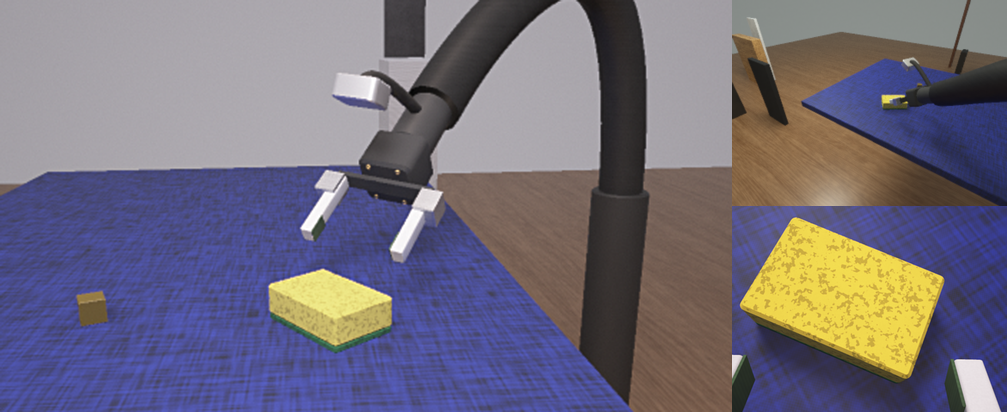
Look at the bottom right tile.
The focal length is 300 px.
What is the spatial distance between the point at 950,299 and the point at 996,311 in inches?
1.36

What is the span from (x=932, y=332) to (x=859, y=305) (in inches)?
2.49

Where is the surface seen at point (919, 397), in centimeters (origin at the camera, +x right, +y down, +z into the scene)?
(3.2, 5.7, 19.4)

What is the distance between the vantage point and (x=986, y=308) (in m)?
0.22

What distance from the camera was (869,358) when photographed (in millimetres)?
165

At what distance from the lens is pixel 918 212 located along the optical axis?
24.0cm

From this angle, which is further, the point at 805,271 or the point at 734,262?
the point at 734,262

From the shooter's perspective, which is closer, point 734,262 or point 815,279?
point 815,279

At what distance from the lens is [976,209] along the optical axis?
9.66 inches

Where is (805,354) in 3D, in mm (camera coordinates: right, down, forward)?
(-42, 30, 197)

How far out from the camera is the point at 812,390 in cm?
19.0

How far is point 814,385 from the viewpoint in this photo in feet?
0.63

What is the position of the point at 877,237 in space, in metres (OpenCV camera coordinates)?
(0.006, -0.055, 0.230)

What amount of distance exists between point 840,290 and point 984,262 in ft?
0.40

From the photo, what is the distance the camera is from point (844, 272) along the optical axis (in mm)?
180

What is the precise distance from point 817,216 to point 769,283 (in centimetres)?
8.3

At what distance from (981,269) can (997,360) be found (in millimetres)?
69

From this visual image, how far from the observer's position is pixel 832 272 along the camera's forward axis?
0.589 feet

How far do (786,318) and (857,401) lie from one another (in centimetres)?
6.9

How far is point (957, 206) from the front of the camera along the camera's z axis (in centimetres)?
24.5
